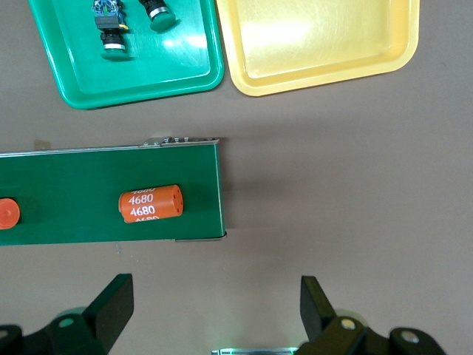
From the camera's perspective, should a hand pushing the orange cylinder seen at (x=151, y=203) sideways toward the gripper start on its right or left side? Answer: left
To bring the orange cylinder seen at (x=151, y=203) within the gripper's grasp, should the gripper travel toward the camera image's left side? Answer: yes
